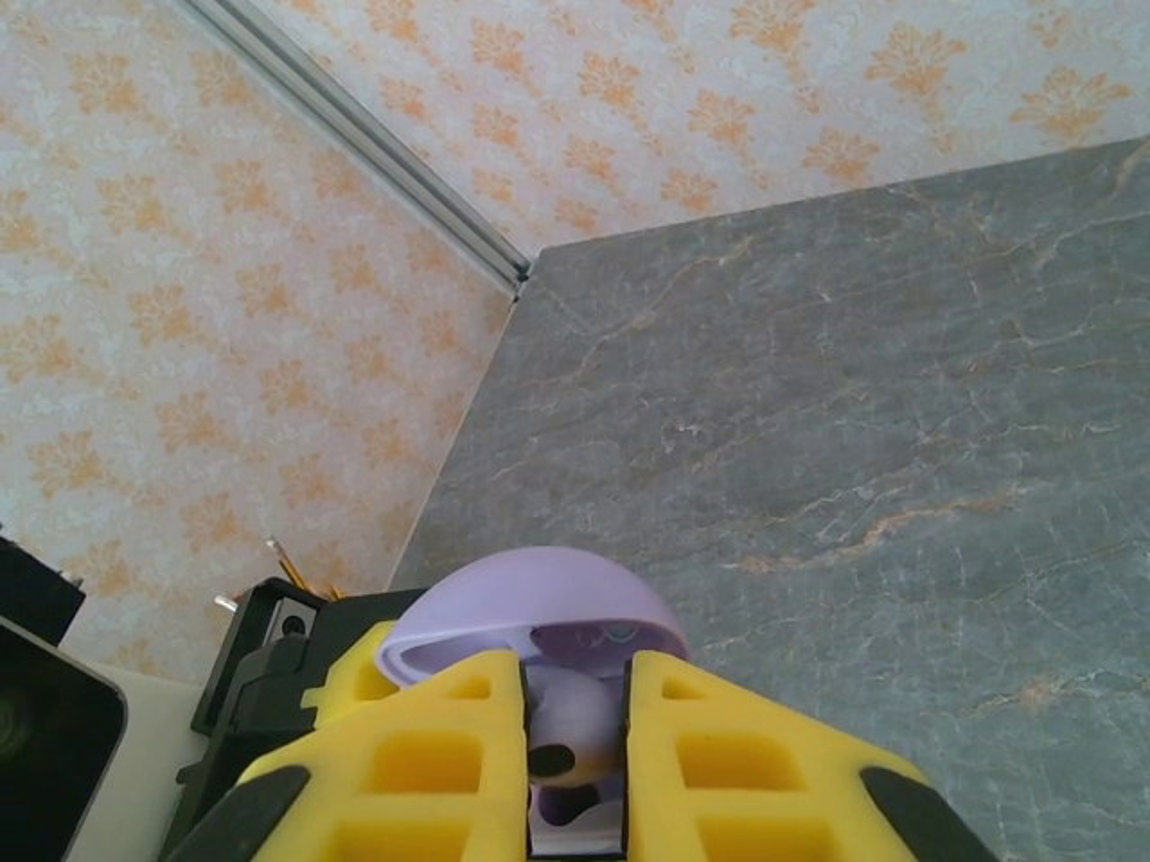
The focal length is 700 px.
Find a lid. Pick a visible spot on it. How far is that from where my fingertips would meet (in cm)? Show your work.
Where the fingertips would meet: pixel (585, 689), depth ≈ 9.3 cm
Lid: pixel (561, 606), depth ≈ 9.6 cm
Ahead = object depth - fingertip depth = 9.6 - 9.3 = 0.3 cm
Right of the fingertips ≈ -0.3 cm
Down from the fingertips ≈ -1.0 cm
Distance = sqrt(ahead^2 + right^2 + down^2) = sqrt(0.3^2 + (-0.3)^2 + (-1.0)^2) = 1.1 cm
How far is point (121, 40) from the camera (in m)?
0.58
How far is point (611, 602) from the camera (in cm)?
9.7
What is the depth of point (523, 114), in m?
0.62
